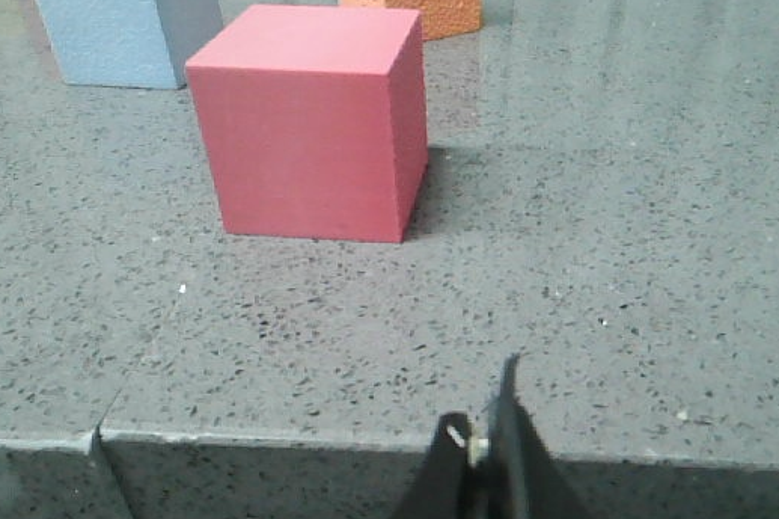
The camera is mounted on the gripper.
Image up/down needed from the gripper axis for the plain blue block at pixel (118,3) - up
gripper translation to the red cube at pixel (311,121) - left 2.1 in, then up 1.3 in, then forward 5.2 in
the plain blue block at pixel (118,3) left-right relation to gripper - left
